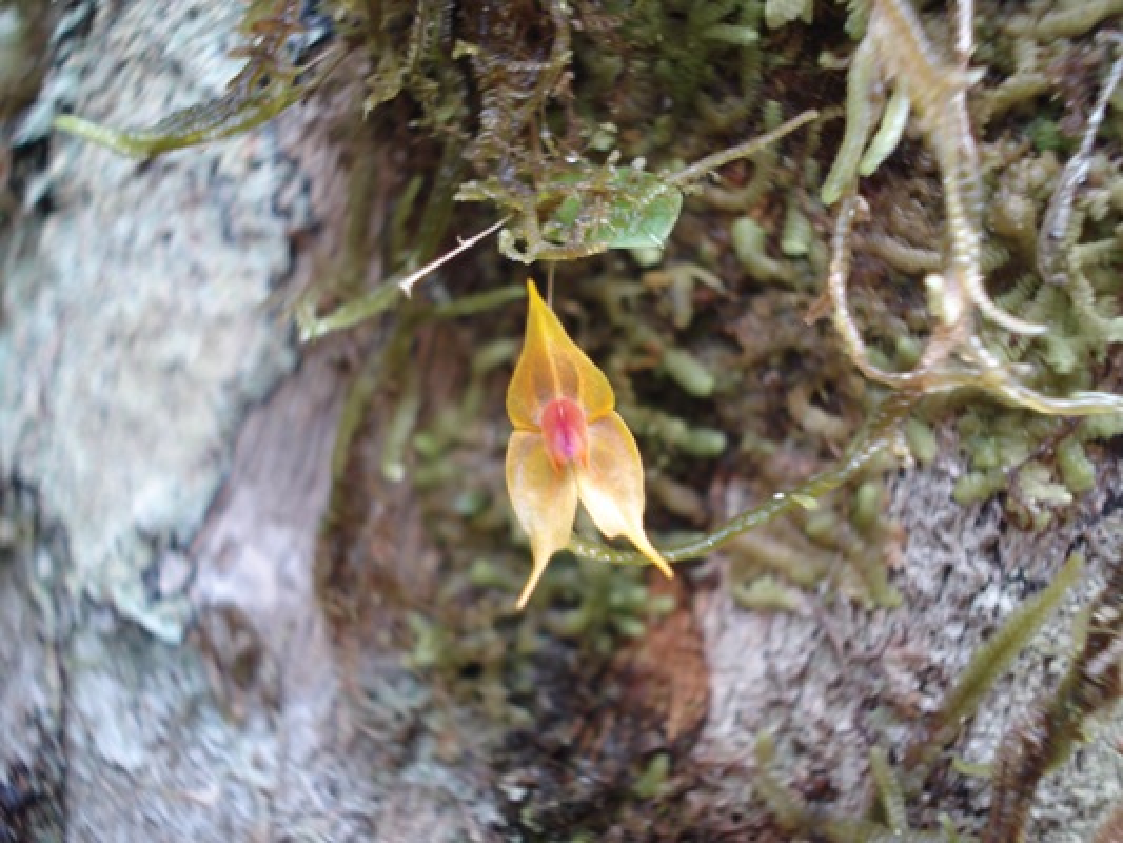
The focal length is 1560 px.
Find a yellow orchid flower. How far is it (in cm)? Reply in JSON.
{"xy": [567, 445], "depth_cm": 6.1}
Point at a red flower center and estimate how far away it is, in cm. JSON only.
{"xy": [565, 433], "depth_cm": 6.1}
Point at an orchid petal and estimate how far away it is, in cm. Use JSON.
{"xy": [540, 502], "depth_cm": 6.1}
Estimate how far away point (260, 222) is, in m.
0.073
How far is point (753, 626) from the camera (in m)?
0.075
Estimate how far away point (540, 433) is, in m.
0.062
